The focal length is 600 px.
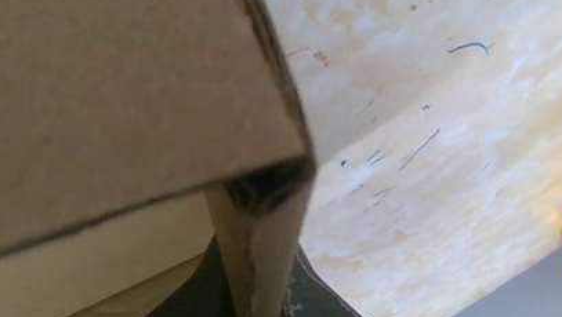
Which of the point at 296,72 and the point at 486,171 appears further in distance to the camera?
the point at 486,171

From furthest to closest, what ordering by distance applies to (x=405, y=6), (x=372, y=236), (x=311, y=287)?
(x=372, y=236)
(x=405, y=6)
(x=311, y=287)

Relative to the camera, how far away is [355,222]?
0.267m

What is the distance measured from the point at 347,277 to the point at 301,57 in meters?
0.192

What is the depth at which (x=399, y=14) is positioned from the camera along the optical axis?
0.161 metres

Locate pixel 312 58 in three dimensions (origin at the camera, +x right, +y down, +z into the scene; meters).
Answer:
(0.008, -0.027, 0.159)

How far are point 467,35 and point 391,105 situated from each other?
0.107ft

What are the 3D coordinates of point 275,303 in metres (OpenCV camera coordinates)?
(-0.001, 0.021, 0.088)

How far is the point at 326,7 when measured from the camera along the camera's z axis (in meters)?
0.146

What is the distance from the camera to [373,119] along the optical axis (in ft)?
0.659

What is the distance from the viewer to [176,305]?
91 millimetres

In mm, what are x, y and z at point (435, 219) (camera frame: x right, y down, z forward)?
(81, 32, 314)

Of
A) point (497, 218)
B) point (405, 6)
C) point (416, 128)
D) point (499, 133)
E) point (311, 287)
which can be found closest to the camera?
point (311, 287)

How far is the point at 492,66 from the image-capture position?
21.0 cm

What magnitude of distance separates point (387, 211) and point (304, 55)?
0.444 feet

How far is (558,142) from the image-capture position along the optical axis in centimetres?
31.1

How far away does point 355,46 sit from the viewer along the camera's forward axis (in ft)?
0.536

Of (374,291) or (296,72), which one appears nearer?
(296,72)

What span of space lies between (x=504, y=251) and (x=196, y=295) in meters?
0.405

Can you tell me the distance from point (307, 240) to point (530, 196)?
17.8 centimetres

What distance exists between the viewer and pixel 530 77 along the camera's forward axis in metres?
0.232

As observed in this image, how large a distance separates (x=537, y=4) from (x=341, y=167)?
0.278 ft

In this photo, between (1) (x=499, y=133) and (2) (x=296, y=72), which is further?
(1) (x=499, y=133)
